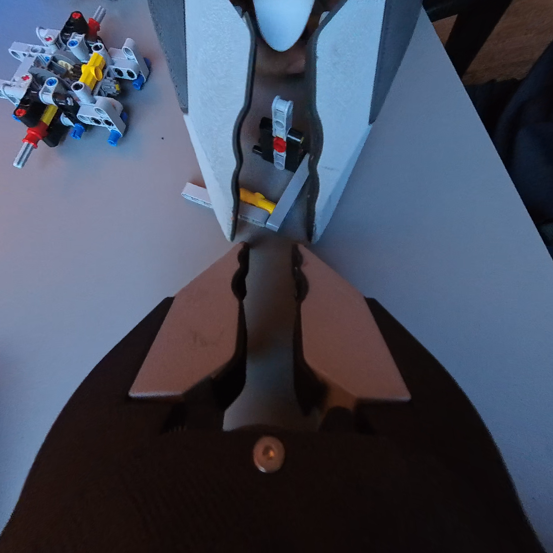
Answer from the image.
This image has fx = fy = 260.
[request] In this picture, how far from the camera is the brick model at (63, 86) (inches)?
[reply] 6.1 inches
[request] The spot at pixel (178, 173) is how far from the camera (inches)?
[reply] 6.5 inches
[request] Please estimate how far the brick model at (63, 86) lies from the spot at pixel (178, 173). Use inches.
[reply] 3.3 inches
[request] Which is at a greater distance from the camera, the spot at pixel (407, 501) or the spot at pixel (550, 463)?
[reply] The spot at pixel (550, 463)
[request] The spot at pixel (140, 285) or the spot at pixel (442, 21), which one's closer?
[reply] The spot at pixel (140, 285)
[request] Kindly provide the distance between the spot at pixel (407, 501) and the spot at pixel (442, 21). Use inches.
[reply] 59.9 inches
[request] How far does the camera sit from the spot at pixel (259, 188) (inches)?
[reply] 6.4 inches
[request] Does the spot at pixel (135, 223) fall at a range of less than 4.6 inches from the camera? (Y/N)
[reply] N
